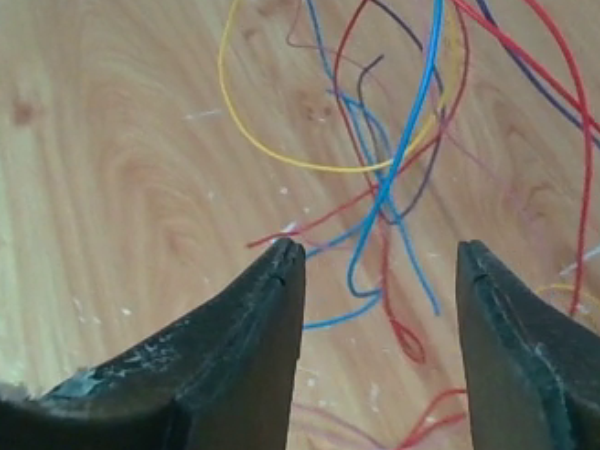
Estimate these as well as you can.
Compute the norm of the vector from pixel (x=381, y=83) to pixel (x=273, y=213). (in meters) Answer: 0.108 m.
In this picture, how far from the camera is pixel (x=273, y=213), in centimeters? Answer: 39.4 cm.
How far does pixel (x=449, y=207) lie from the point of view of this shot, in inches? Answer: 15.3 in.
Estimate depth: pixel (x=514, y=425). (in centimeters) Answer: 8.4 cm.
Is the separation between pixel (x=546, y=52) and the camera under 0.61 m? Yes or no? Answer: Yes.
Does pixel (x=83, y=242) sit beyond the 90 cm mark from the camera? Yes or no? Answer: No.
